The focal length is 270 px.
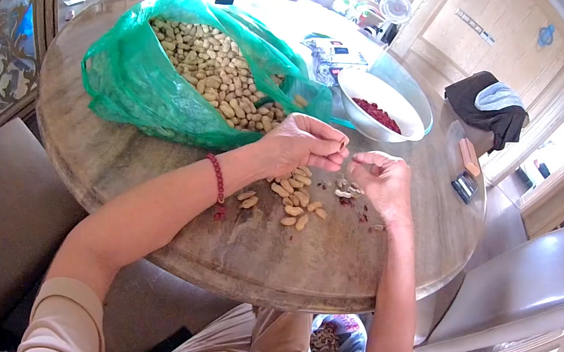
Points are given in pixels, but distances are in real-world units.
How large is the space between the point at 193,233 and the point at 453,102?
1.50 m

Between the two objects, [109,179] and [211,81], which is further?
[211,81]

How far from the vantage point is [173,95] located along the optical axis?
12.25 inches

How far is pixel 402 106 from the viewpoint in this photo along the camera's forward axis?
0.54 meters

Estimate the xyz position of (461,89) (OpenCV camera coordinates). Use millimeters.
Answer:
(996, -506, 1230)

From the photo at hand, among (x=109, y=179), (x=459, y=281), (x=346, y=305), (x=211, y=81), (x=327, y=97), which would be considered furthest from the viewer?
(x=459, y=281)

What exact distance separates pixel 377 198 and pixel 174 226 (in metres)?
0.25

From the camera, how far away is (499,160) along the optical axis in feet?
7.21

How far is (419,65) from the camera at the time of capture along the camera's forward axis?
2196 mm

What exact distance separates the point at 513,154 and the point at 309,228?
10.324ft

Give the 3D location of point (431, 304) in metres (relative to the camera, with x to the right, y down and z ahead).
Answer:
(0.491, 0.412, 0.721)

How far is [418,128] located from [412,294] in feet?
1.13

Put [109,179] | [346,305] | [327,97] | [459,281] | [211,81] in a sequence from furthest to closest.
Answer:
[459,281], [327,97], [211,81], [346,305], [109,179]

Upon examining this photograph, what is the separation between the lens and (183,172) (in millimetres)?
275

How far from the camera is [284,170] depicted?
33.9cm

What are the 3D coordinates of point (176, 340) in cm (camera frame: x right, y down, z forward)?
(-22.7, 34.4, 47.1)

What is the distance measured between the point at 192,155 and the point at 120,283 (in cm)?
34.1

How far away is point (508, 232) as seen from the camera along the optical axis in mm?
2005

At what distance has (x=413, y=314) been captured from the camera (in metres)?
0.30

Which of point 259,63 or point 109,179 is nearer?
point 109,179

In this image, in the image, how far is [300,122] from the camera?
0.34m

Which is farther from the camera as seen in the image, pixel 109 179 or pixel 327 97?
pixel 327 97

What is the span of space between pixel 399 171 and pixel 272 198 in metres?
0.17
